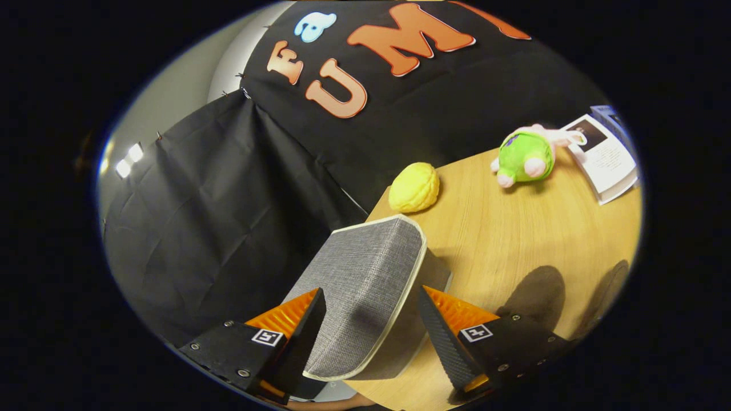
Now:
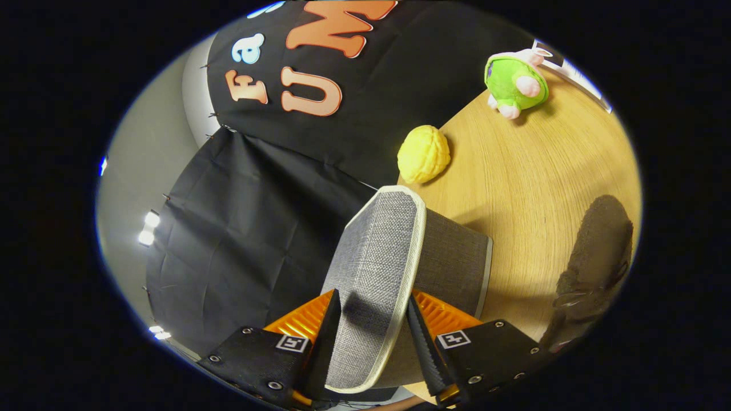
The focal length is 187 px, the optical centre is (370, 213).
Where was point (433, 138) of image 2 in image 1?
[430, 179]
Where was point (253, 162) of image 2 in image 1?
[251, 134]
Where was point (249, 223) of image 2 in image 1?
[224, 192]
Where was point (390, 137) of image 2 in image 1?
[386, 159]
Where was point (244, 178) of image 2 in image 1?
[237, 145]
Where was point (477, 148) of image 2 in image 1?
[462, 199]
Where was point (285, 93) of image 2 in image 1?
[316, 83]
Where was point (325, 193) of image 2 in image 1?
[305, 187]
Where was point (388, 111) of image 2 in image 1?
[399, 136]
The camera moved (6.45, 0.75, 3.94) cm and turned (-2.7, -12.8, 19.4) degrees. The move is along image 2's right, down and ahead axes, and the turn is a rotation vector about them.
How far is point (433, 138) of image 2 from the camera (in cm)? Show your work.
Same point in image 1: (430, 179)
Lens distortion: too large to triangulate
Depth by eye ≈ 37.6 cm
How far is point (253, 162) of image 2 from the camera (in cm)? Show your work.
Same point in image 1: (251, 134)
Lens distortion: too large to triangulate
Depth by eye ≈ 91.1 cm
